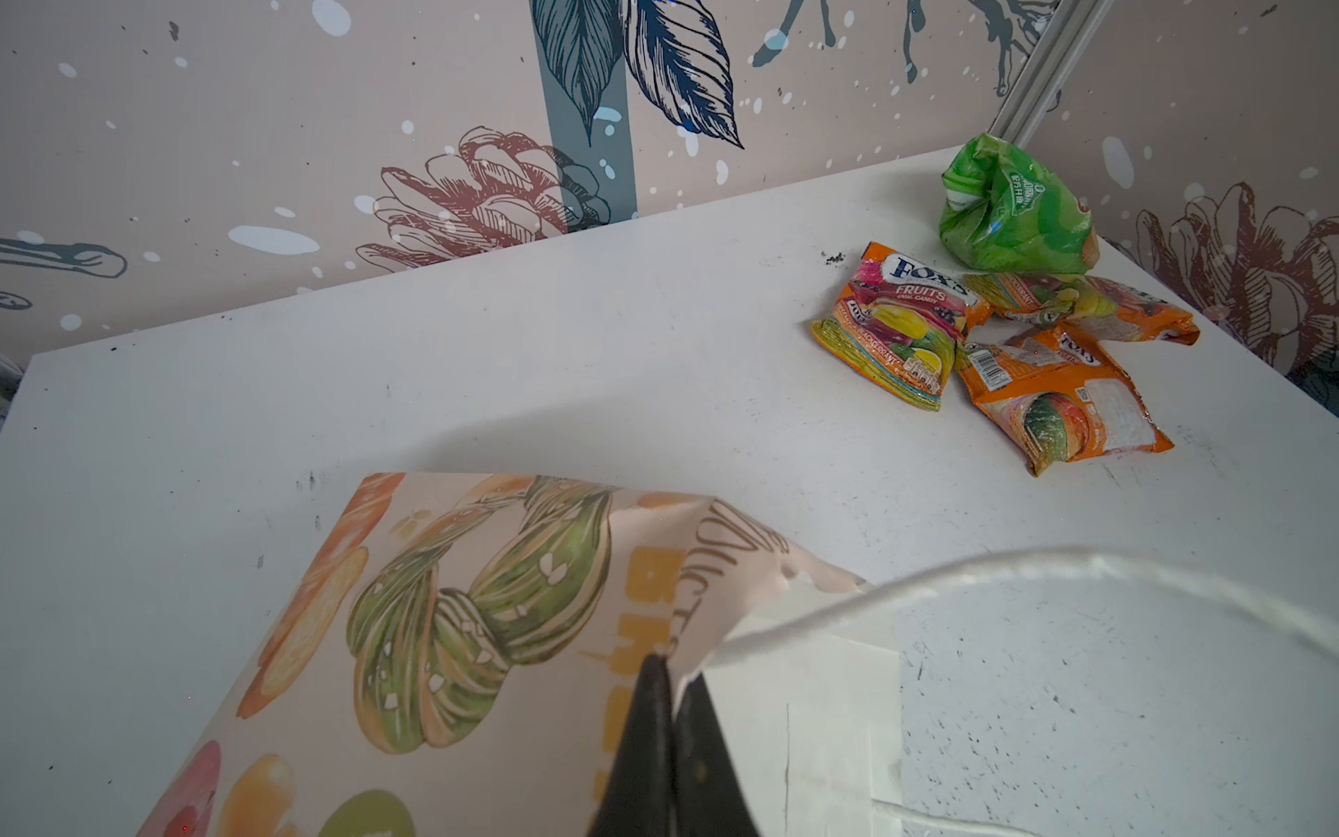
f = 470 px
(1) narrower than 30 cm, the multicoloured packet at (904, 312)? Yes or no?
Solution: Yes.
(2) Can you tell how far the multicoloured packet at (904, 312) is from the camera in centimeters?
Solution: 43.8 cm.
(3) If you stretched a string from the large green packet at (1015, 222) straight to the bag at (1095, 303), how long would it be in centimeters?
Solution: 11.3 cm.
(4) Report the depth value at the large green packet at (1015, 222). In centimeters, please.
Solution: 46.5 cm.
